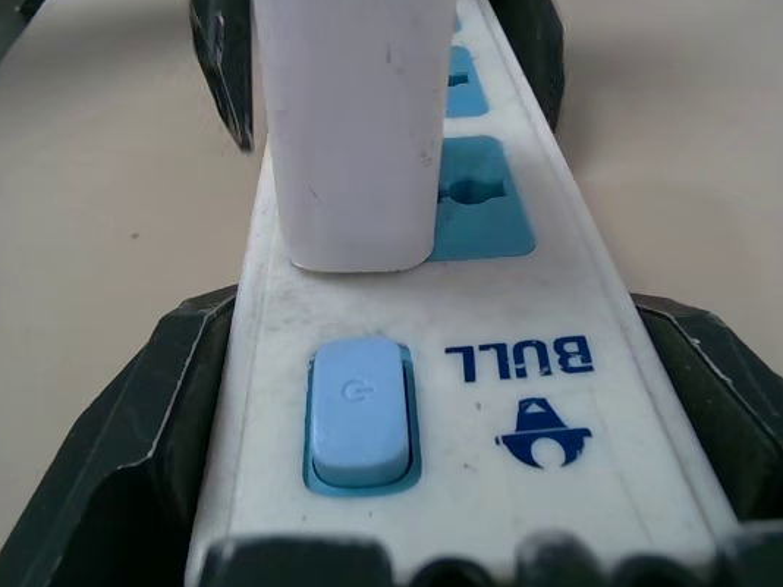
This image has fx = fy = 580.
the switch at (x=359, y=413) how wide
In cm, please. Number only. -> 1
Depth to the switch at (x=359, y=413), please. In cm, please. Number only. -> 7
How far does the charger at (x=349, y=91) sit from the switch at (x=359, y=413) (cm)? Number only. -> 4
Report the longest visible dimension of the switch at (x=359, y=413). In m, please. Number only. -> 0.02
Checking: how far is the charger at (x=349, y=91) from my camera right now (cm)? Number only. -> 7
